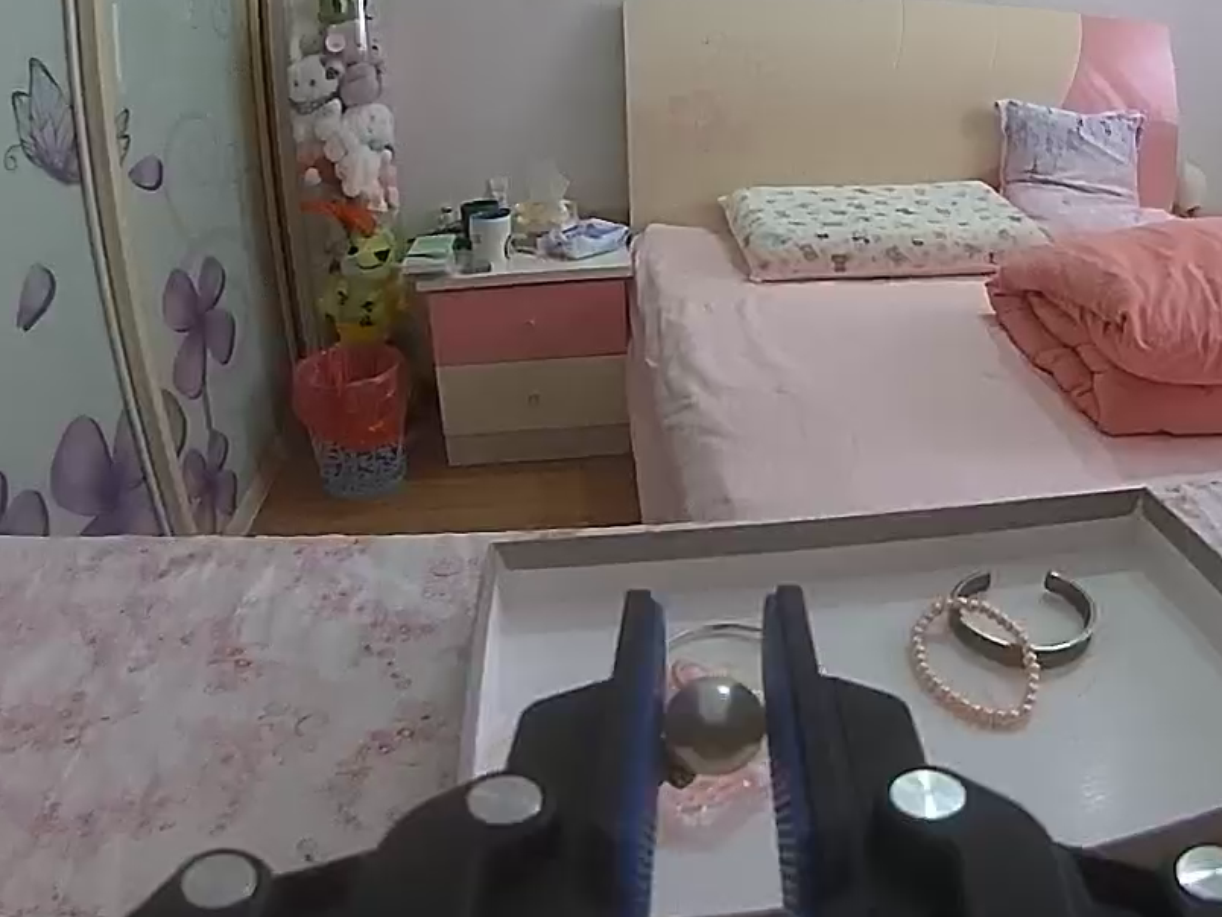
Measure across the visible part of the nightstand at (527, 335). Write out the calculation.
Physical size ~ 47.0 cm
Endpoints: (523, 252), (535, 459)
Size in the image = sqrt((535 - 523)**2 + (459 - 252)**2) = 207 px
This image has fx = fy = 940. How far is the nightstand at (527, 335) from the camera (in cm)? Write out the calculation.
Distance from the camera = focal length * physical size / size in the image = 940 * 47.0 / 207 = 213.4 cm
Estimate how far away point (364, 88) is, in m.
1.915
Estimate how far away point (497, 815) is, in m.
0.072
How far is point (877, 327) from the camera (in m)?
1.649
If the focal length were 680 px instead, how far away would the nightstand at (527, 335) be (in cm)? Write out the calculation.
Distance from the camera = focal length * physical size / size in the image = 680 * 47.0 / 207 = 154.4 cm
